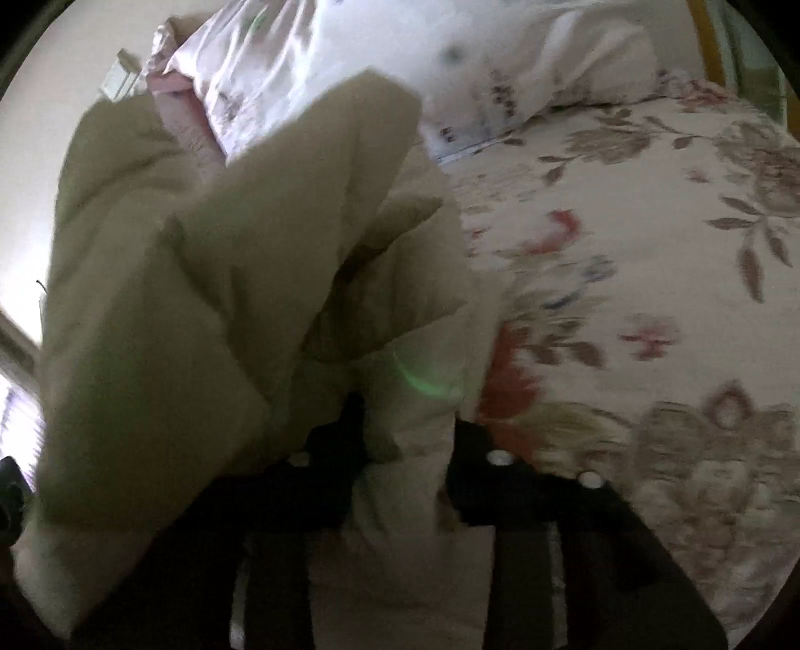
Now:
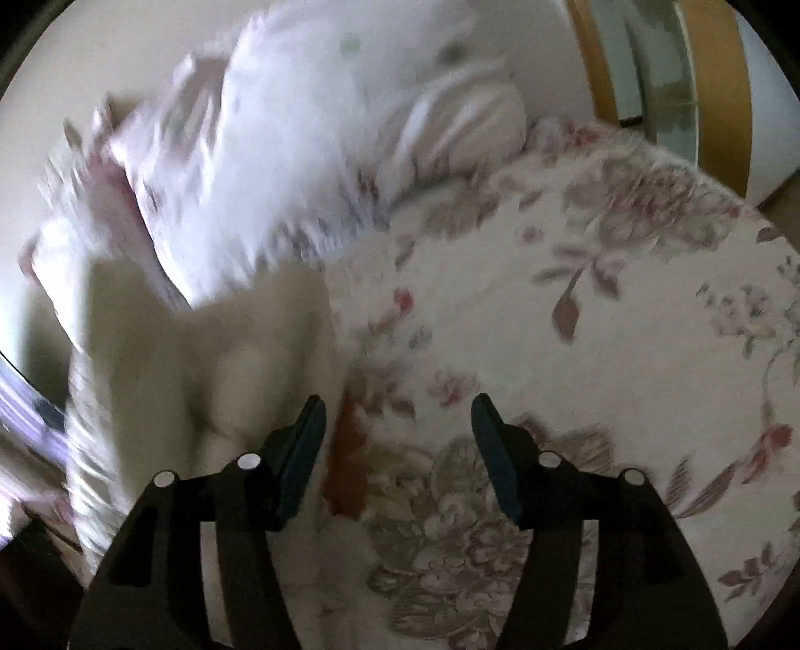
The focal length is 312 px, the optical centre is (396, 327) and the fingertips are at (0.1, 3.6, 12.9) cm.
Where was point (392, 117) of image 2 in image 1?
[535, 23]
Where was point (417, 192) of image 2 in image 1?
[551, 115]
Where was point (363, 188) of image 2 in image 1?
[497, 96]
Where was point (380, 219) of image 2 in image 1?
[512, 136]
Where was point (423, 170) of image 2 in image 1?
[564, 89]
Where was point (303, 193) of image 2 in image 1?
[424, 91]
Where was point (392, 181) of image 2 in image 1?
[530, 94]
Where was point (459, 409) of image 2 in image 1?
[661, 363]
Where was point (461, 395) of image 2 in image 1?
[663, 347]
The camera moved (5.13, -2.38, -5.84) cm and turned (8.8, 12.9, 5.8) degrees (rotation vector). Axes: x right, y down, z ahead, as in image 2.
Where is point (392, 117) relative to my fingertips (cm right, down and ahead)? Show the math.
In image 1: (535, 23)
Lens distortion: too large to triangulate
Depth ≈ 24.5 cm
Right of the camera ≈ -0.4 cm
Down from the camera ≈ -19.8 cm
Offset = (right, down, depth) - fingertips = (-0.4, -19.8, 24.5) - (0.1, 3.6, 12.9) = (-0.5, -23.4, 11.6) cm
Would the fingertips close on that exact spot? no
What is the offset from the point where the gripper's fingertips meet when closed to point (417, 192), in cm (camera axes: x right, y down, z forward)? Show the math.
In image 1: (551, 115)
Lens distortion: too large to triangulate
Depth ≈ 31.6 cm
Right of the camera ≈ 2.3 cm
Down from the camera ≈ -14.7 cm
Offset = (right, down, depth) - fingertips = (2.3, -14.7, 31.6) - (0.1, 3.6, 12.9) = (2.2, -18.3, 18.7) cm
Would the fingertips close on that exact spot? no
